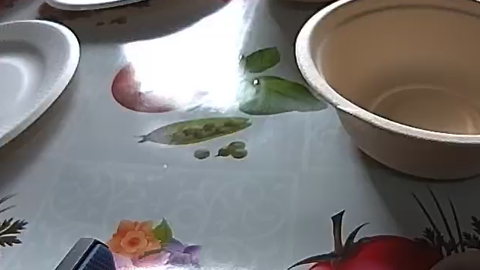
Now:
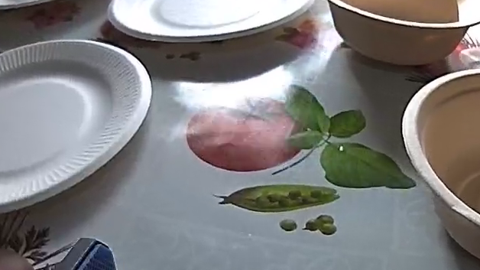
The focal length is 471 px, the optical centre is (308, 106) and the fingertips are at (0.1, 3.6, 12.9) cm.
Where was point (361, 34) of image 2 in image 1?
out of view
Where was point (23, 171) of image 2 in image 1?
out of view
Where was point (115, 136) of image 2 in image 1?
[45, 96]
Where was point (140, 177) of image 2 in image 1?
[68, 131]
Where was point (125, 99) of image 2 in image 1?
[55, 64]
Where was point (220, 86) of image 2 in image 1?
[145, 43]
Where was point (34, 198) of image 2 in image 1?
out of view
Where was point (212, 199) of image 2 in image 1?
[132, 139]
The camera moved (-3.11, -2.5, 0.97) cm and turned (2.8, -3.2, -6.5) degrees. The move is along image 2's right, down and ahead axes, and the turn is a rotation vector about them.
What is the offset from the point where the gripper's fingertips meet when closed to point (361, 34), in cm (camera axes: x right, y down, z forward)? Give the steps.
Match in image 1: out of view, so can't triangulate
Estimated depth ≈ 31.1 cm
Right of the camera = (x - centre x) × depth / focal length = (361 - 308) × 31.1 / 471 = 3.5 cm
Down from the camera = (y - centre y) × depth / focal length = (34 - 106) × 31.1 / 471 = -4.8 cm
Offset = (right, down, depth) - fingertips = (3.5, -4.8, 31.1) - (0.1, 3.6, 12.9) = (3.4, -8.4, 18.2) cm
Between the fingers? no
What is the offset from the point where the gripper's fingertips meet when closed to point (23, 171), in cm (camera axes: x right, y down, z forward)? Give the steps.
Match in image 1: out of view, so can't triangulate
Estimated depth ≈ 21.4 cm
Right of the camera ≈ -15.1 cm
Down from the camera ≈ 3.5 cm
Offset = (right, down, depth) - fingertips = (-15.1, 3.5, 21.4) - (0.1, 3.6, 12.9) = (-15.2, -0.1, 8.5) cm
Between the fingers? no
